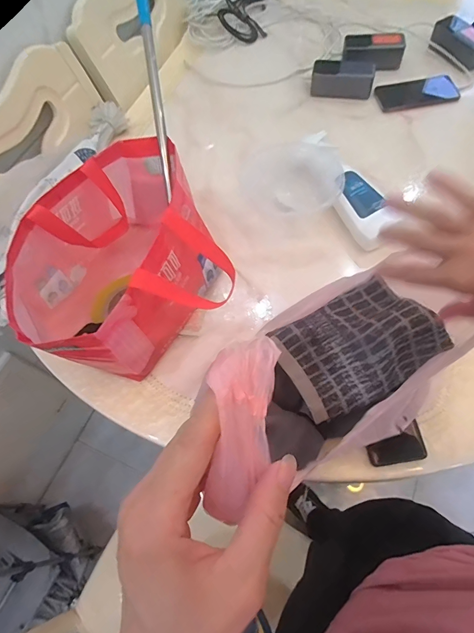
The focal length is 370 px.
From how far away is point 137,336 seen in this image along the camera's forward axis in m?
0.490

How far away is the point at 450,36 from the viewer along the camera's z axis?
87.8 cm

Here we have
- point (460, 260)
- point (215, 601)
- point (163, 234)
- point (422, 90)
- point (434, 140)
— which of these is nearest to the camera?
point (215, 601)

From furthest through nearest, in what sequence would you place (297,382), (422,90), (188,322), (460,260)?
(422,90) → (188,322) → (297,382) → (460,260)

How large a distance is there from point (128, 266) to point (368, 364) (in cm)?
49.5

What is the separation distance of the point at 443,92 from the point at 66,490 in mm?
1583

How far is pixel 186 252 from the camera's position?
0.539 meters

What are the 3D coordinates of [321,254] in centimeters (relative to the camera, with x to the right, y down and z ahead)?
(14.9, -10.6, 65.3)

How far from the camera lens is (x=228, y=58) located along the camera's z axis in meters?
0.978

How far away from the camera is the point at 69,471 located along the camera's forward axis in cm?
129.7

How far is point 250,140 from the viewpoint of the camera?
0.834 metres

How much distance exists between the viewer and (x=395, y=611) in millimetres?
243

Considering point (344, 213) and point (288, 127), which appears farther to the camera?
point (288, 127)

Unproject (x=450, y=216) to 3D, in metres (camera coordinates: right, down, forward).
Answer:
(0.163, -0.075, 0.283)

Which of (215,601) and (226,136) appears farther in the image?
(226,136)

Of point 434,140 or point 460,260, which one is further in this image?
point 434,140

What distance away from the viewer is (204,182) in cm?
76.4

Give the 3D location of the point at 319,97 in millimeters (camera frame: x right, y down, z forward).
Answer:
(188, -495, 869)

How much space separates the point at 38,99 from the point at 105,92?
16.9 centimetres

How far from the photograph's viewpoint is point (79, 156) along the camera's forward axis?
0.791m

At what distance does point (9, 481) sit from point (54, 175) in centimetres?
95.7

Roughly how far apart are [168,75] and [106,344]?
80.9 cm

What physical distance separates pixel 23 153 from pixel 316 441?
769 mm
